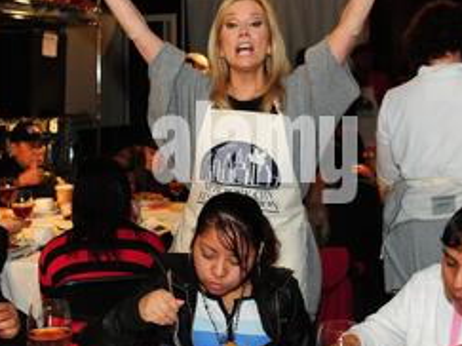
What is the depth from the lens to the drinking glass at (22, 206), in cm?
372.4
